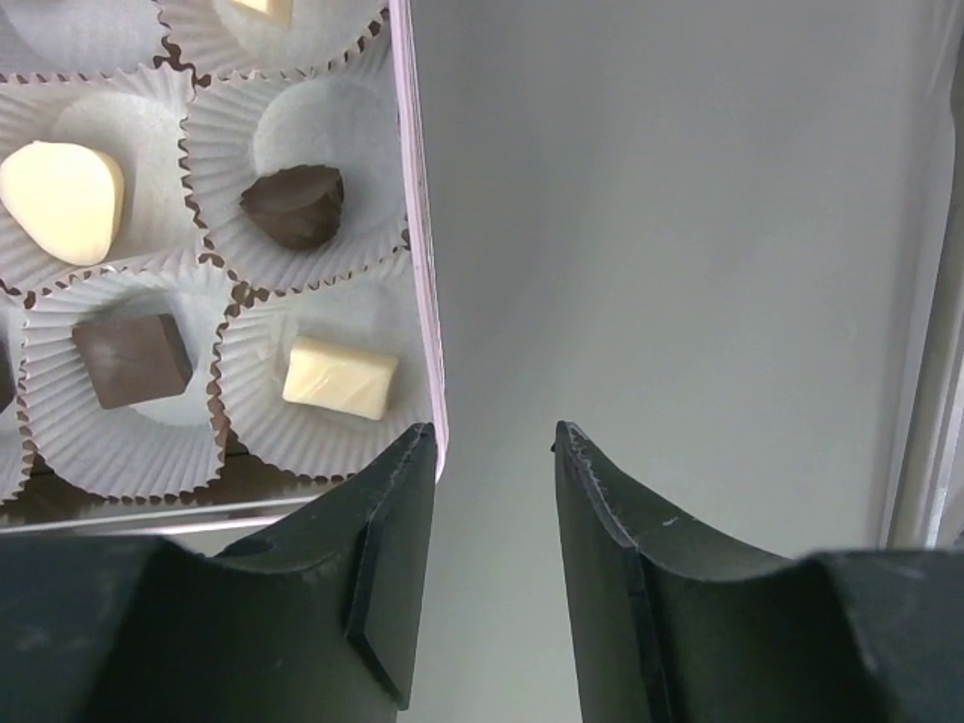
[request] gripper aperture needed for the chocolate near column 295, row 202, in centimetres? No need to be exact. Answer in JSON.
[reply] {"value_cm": 3}
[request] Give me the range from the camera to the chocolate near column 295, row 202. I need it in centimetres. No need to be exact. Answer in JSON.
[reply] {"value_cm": 17}
